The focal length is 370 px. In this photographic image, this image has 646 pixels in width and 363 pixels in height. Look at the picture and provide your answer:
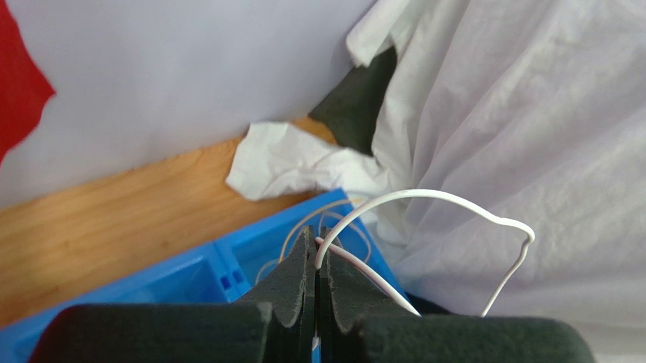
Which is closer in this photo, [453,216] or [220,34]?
[220,34]

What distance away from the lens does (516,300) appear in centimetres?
29.4

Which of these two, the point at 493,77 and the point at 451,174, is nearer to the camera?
the point at 493,77

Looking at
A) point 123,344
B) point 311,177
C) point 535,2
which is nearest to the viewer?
point 123,344

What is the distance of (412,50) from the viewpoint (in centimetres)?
43.3

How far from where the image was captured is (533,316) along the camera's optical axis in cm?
27.8

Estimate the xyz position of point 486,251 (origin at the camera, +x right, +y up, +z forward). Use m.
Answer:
(0.127, -0.054, 0.288)

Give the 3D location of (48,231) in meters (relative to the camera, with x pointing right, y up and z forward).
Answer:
(-0.265, -0.048, 0.352)

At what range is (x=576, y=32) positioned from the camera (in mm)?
253

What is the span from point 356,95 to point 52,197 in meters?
0.385

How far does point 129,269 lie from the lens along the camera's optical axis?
0.369m

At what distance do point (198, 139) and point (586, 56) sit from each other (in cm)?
38.1

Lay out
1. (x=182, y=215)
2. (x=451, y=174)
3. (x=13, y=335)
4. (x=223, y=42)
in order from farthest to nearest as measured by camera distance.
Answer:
(x=182, y=215) → (x=451, y=174) → (x=223, y=42) → (x=13, y=335)

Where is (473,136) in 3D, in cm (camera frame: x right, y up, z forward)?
(13.4, 4.0, 33.4)

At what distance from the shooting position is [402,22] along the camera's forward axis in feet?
1.402

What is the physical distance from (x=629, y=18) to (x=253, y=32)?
0.274 m

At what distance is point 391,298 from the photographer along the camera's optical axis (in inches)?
3.08

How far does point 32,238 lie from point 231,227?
0.629 ft

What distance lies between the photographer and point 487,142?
32.1 centimetres

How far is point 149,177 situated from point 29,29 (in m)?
0.223

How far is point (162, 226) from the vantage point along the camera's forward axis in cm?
40.4

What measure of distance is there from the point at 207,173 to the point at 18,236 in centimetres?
19.4

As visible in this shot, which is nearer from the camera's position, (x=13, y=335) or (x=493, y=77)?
(x=13, y=335)
